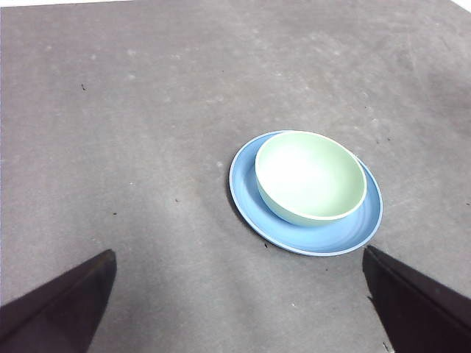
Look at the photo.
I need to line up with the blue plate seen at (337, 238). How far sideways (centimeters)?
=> 11.6 centimeters to the right
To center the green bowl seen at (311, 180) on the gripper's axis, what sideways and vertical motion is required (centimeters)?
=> 9.6 centimeters to the right, 9.5 centimeters down
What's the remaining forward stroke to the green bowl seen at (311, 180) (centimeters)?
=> around 32.4 centimeters
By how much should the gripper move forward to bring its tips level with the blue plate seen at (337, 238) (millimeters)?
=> around 250 millimeters
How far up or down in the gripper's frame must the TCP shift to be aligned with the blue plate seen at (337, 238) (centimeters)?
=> 14.2 centimeters down
